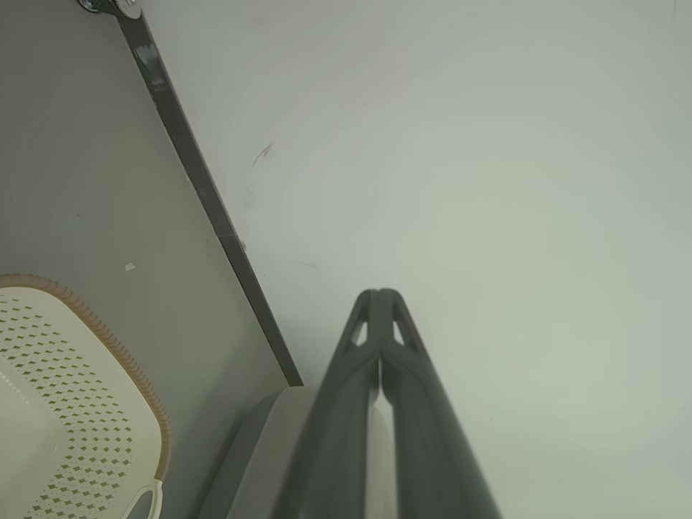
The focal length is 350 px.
- pixel 187,115 vs pixel 69,392 depth delta: 23 cm
- nearest pick (pixel 132,163, pixel 624,388): pixel 132,163
- farther target (pixel 611,360, pixel 9,112): pixel 611,360
- distance from camera to pixel 551,271: 66 cm
- d(pixel 9,112, pixel 624,388): 124 cm
- pixel 132,163 → pixel 187,115 length: 13 cm
